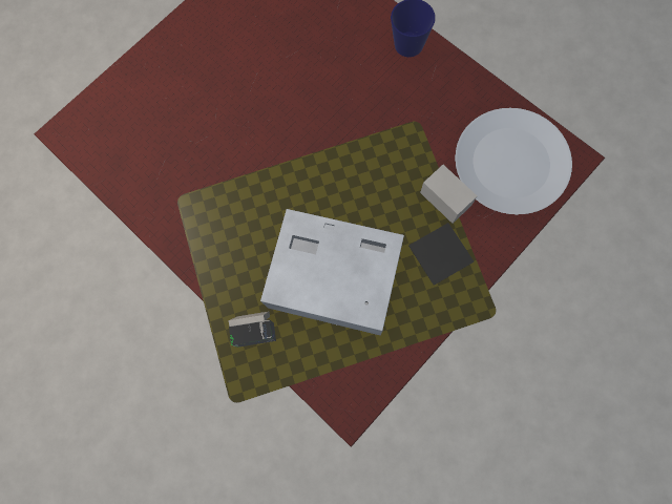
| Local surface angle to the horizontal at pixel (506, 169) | 0° |
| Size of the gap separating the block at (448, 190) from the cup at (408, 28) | 25.2 centimeters |
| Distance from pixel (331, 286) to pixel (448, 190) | 27.5 centimeters |
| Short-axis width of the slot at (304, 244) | 2.5 centimeters |
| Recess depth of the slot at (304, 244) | 2.1 centimeters |
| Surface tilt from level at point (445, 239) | 0° |
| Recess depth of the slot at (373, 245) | 2.7 centimeters |
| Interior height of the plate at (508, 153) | 1.3 centimeters |
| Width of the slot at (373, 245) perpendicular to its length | 1.6 centimeters |
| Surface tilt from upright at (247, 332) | 90° |
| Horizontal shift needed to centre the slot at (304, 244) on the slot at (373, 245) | 11.8 centimeters |
